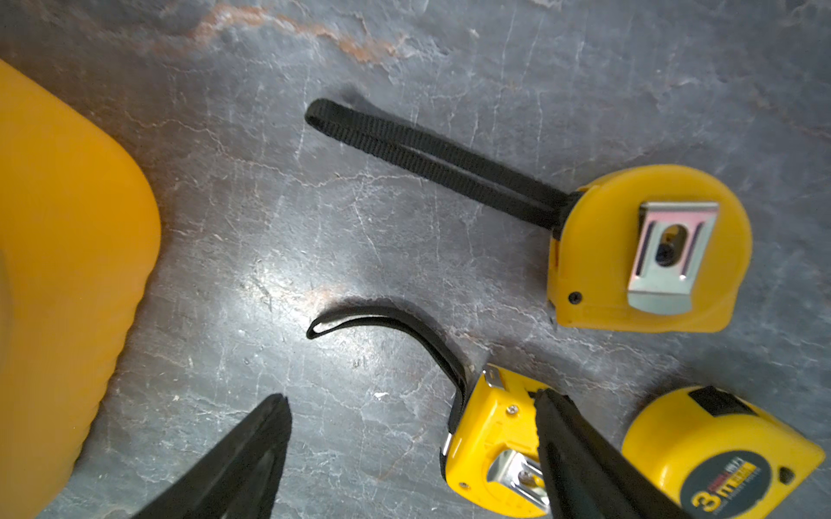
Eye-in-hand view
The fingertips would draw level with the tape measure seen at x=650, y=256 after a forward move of 2.3 cm.
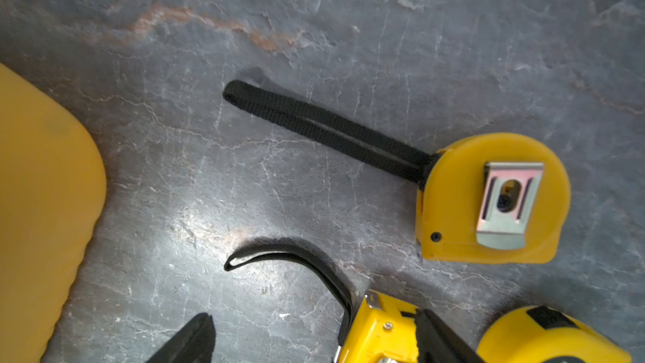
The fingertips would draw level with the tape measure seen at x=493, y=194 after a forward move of 2.7 cm.
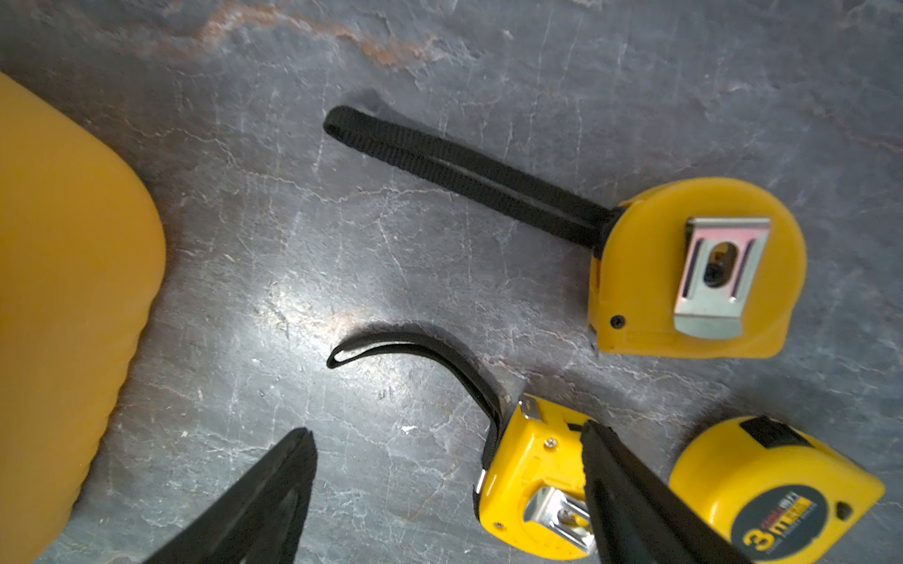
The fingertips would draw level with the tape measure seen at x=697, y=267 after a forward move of 2.4 cm.
